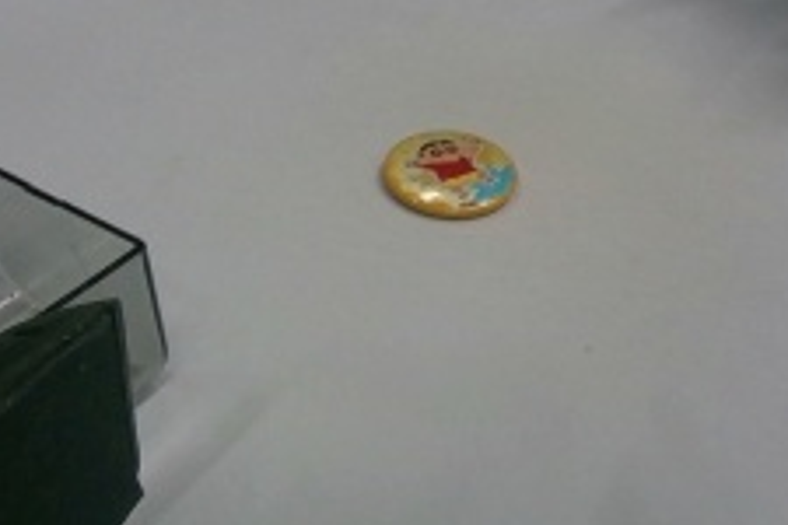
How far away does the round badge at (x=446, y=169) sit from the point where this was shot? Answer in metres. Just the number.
0.250
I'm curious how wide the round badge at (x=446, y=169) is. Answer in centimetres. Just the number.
4.3
